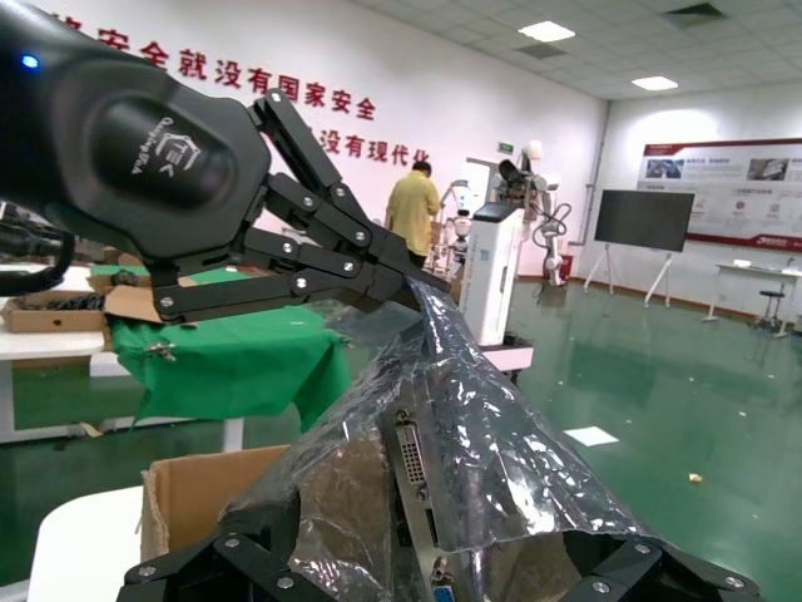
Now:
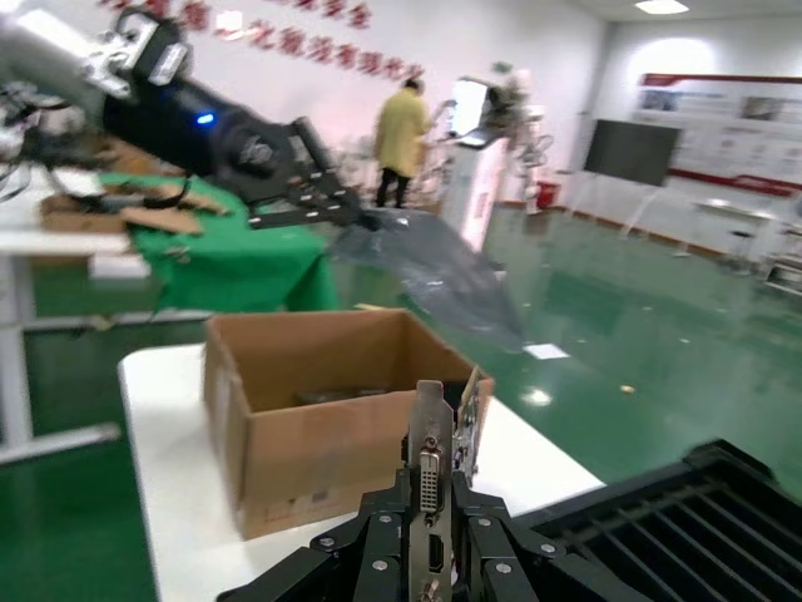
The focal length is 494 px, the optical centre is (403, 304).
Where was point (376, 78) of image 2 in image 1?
[384, 164]
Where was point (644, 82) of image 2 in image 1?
[646, 152]
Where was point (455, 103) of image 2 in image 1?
[465, 182]
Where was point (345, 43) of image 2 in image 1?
[351, 135]
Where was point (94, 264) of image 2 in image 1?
[90, 363]
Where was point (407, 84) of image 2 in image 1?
[415, 167]
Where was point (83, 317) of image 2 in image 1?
[69, 426]
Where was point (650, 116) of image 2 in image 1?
[655, 183]
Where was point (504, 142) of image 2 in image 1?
[522, 213]
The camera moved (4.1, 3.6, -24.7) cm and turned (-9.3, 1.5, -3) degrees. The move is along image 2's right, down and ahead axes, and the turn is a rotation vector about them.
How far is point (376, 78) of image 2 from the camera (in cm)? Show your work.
Same point in image 1: (384, 164)
Lens distortion: small
Corrected for the turn = (384, 164) rotated by (9.3, -1.5, 3) degrees = (379, 71)
Disparity in y = 71 - 78 = -7 px, too small to triangulate
Depth by eye ≈ 660.9 cm
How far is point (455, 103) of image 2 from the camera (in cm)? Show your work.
Same point in image 1: (465, 182)
Lens distortion: small
Corrected for the turn = (465, 182) rotated by (9.3, -1.5, 3) degrees = (464, 96)
Disparity in x = 464 - 455 = 9 px, too small to triangulate
Depth by eye ≈ 720.1 cm
